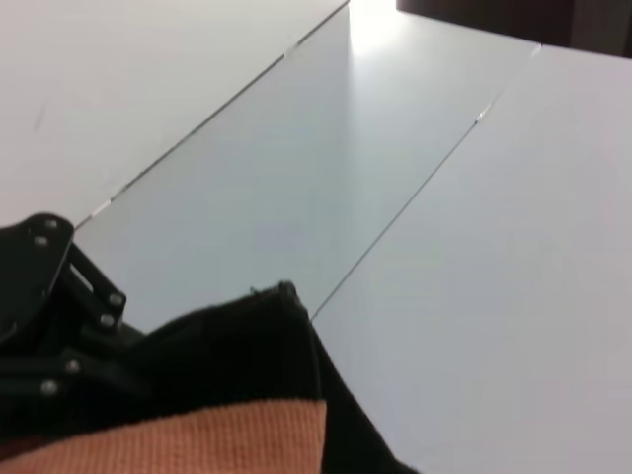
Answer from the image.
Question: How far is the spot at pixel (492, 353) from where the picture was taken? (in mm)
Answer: 583 millimeters from the camera.

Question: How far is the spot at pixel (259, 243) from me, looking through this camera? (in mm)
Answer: Looks like 750 millimeters.

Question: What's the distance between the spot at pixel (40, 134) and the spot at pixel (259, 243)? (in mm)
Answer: I'd say 305 millimeters.

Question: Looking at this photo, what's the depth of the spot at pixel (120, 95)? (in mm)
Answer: About 816 millimeters from the camera.

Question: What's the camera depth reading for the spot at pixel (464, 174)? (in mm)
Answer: 766 millimeters.

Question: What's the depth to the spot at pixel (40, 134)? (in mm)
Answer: Estimated at 756 millimeters.

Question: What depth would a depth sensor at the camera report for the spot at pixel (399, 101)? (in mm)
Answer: About 900 millimeters from the camera.

